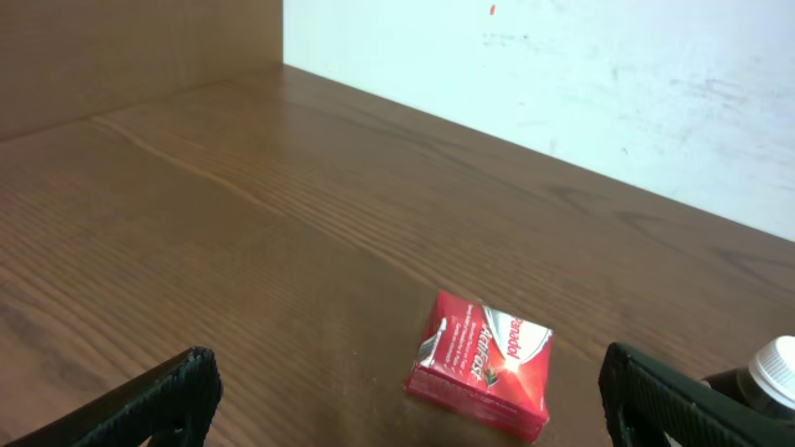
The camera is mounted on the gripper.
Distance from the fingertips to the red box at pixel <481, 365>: 170 millimeters.
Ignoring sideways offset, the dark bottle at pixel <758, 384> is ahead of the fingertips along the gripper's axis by 70 millimeters.
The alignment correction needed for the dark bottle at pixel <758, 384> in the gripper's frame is 174 millimeters right and 83 millimeters down.
